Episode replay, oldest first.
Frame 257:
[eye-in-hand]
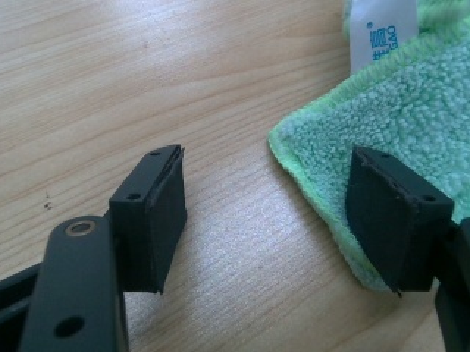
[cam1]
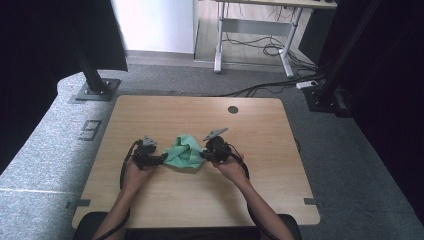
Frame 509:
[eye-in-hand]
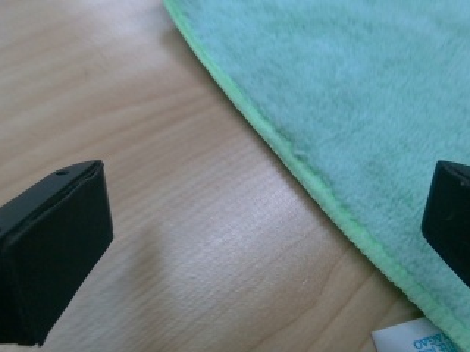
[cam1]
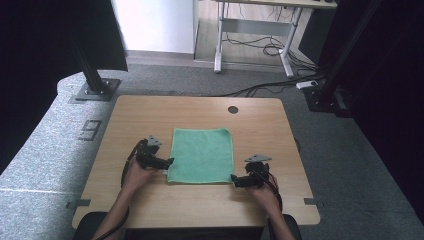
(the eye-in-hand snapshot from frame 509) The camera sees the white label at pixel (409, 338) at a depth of 10.0 cm.
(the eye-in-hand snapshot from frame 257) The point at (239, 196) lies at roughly 11.0 cm from the camera.
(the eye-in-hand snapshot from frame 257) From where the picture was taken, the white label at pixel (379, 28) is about 10.2 cm away.
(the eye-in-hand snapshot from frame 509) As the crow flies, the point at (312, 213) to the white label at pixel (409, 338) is 5.1 cm.
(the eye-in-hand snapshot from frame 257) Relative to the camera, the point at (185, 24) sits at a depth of 15.0 cm.
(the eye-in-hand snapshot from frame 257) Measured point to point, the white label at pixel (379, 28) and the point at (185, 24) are 8.8 cm apart.
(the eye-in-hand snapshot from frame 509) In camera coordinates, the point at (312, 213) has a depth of 11.9 cm.
